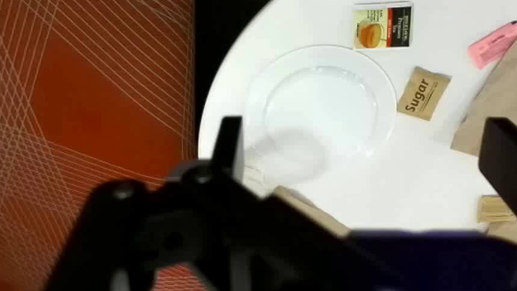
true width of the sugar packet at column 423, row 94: 4.6 cm
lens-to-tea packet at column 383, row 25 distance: 49.6 cm
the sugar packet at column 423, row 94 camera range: 53.7 cm
